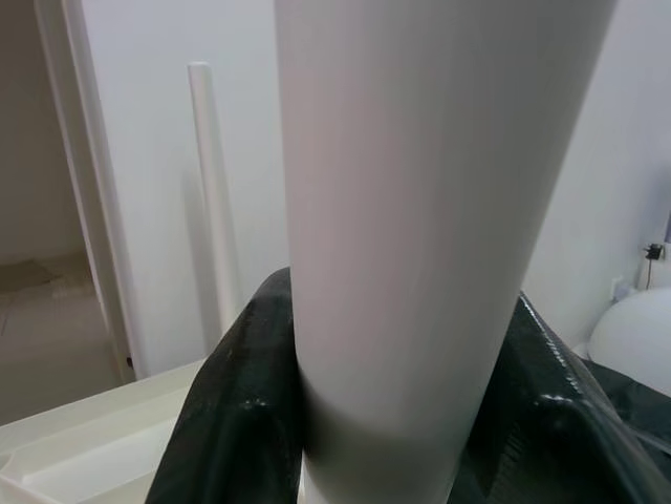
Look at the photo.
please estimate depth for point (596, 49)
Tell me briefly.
51 mm or so.
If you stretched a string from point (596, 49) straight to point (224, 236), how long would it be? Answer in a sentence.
The distance is about 470 mm.
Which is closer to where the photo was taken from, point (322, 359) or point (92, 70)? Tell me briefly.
Point (322, 359), I think.
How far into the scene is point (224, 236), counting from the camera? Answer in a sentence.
It's about 490 mm away.
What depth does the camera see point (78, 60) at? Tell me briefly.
Around 477 mm.
